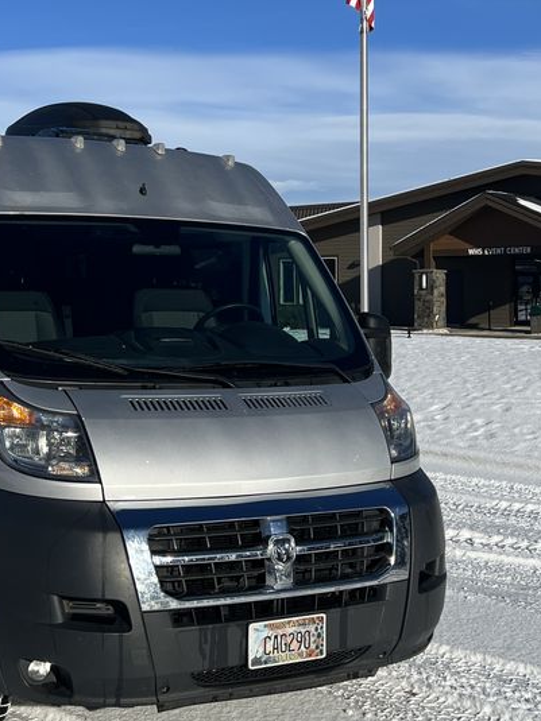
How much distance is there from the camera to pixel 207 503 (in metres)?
4.06

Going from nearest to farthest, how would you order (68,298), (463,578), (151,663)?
(151,663)
(68,298)
(463,578)

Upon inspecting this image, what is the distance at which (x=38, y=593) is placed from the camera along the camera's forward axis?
397 centimetres

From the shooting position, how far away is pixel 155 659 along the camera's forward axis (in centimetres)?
395

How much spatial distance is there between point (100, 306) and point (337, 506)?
138 centimetres

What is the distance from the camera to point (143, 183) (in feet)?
18.1

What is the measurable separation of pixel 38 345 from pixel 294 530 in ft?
4.08

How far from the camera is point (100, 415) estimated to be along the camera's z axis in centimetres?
413

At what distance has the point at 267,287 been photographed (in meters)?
5.40

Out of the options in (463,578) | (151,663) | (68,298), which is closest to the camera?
(151,663)

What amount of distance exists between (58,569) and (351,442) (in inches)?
45.2

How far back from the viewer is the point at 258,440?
4201 millimetres

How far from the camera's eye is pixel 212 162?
5.91 metres

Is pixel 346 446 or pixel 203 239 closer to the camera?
pixel 346 446

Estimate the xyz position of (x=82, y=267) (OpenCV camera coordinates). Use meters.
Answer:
(-0.79, -0.39, 4.95)

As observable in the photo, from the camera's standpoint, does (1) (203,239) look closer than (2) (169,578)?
No

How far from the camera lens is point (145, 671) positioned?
3.95m

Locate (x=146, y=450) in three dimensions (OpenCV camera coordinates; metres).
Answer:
(-0.42, 0.30, 4.06)

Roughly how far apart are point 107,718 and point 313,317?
73.8 inches

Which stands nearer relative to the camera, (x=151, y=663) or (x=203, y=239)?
(x=151, y=663)

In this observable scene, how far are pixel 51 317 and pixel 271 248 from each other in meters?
1.25

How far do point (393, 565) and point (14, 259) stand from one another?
197 centimetres

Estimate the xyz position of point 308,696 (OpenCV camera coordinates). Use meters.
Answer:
(0.16, 1.42, 5.15)
